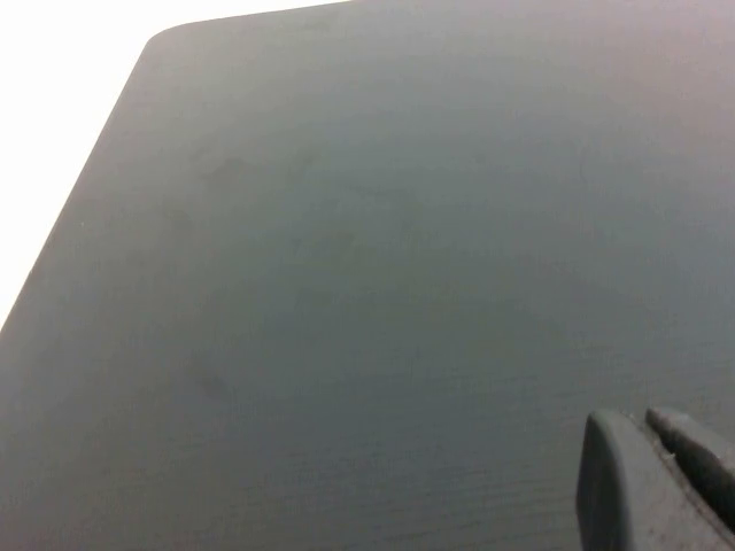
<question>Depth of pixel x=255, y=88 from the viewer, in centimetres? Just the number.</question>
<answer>45.2</answer>
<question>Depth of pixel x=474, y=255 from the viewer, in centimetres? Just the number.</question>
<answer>29.1</answer>
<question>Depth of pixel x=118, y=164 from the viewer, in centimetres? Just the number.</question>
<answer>40.1</answer>
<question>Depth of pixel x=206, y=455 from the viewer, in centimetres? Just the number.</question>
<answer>23.3</answer>
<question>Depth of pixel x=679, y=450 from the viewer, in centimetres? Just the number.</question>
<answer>9.7</answer>
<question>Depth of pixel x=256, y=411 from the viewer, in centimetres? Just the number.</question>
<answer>24.3</answer>
